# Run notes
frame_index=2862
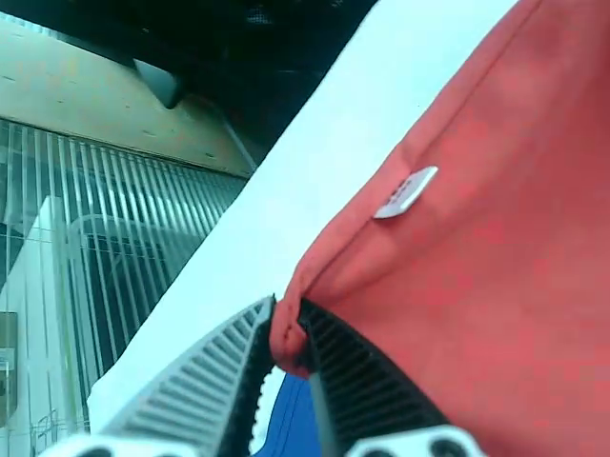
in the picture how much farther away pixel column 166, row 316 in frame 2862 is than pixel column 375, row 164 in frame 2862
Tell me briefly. I'd say 14.8 centimeters.
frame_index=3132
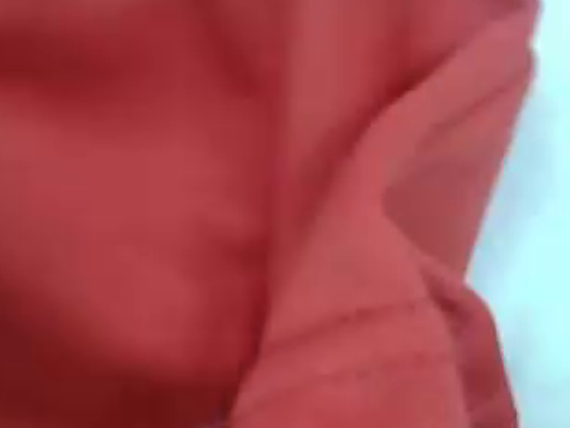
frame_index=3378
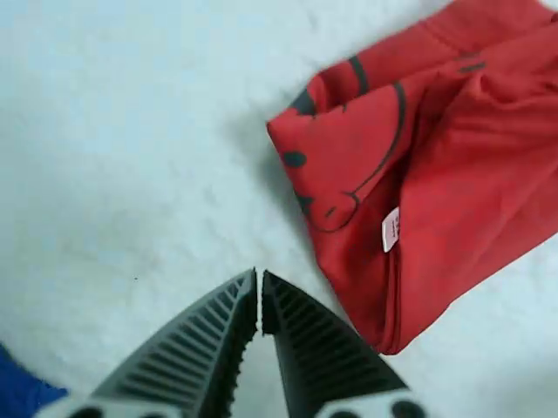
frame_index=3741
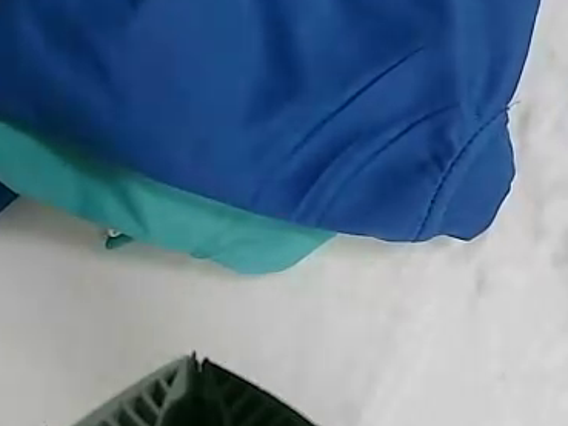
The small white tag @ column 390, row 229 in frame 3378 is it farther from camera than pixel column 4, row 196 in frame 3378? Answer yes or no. No.
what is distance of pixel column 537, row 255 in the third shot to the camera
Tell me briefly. Looks like 21.3 centimeters.
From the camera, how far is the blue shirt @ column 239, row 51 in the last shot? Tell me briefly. It's roughly 25.4 centimeters from the lens.
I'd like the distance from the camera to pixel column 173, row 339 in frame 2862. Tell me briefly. Estimated at 43.2 centimeters.
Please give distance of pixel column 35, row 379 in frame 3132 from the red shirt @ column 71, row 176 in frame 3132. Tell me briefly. I get 3.4 centimeters.
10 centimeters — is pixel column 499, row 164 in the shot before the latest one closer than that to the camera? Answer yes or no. No.
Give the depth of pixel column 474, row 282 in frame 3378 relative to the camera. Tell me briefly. It's roughly 20.5 centimeters from the lens.
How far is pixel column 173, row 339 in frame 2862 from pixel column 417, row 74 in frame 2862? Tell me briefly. About 33.1 centimeters, straight-line.
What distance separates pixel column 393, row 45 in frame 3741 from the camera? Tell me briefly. 25.9 centimeters from the camera.
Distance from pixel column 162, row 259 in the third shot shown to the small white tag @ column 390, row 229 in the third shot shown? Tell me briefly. Straight line: 13.0 centimeters.
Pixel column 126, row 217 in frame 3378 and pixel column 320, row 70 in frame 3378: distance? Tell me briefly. Approximately 13.5 centimeters.
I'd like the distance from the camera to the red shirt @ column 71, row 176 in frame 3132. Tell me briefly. The camera is 13.2 centimeters from the red shirt @ column 71, row 176 in frame 3132.
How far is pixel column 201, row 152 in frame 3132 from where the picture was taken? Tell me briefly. Its depth is about 13.2 centimeters.
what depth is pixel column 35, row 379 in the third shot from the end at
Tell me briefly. 13.6 centimeters or so.
